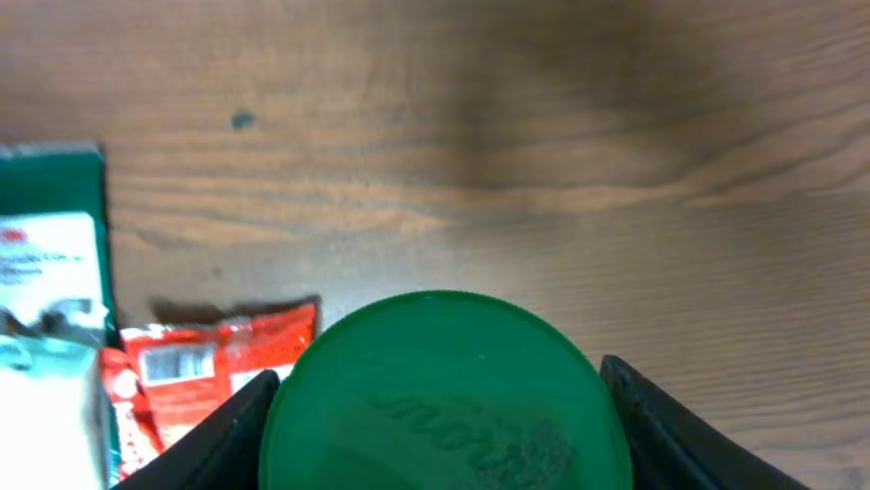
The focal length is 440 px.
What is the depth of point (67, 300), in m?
0.268
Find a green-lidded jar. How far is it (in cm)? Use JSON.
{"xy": [442, 395], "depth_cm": 6.6}
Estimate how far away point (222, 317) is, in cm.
28.0
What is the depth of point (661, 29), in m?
0.274
